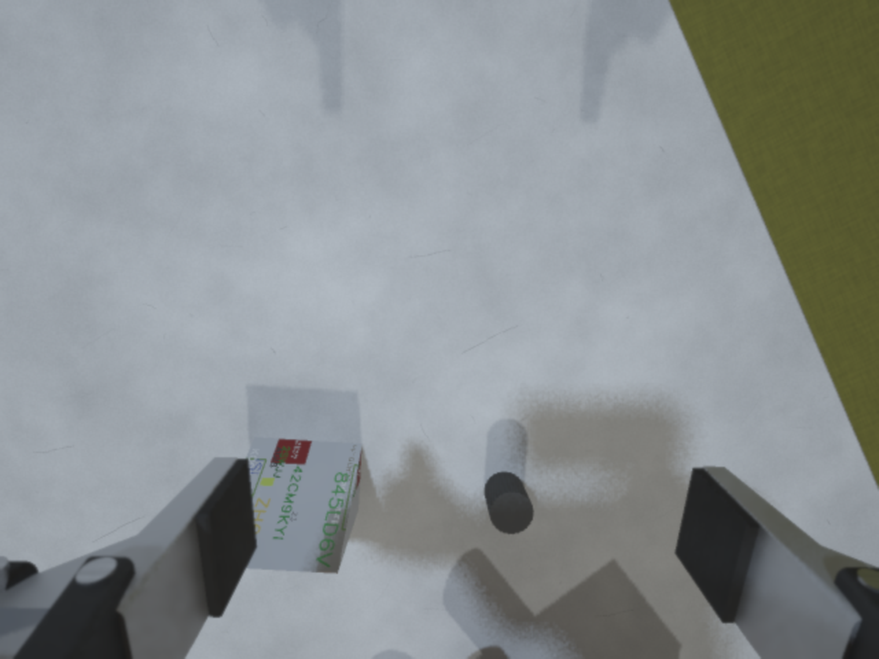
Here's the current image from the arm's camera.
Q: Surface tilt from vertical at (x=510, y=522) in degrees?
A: 90°
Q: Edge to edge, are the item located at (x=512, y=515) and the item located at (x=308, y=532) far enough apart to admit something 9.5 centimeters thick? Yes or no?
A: no
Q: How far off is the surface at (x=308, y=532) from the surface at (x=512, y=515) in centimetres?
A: 8.3 centimeters
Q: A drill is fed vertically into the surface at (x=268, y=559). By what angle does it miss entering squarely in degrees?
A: 56°
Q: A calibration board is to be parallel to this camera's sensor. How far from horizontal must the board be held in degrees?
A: 6°
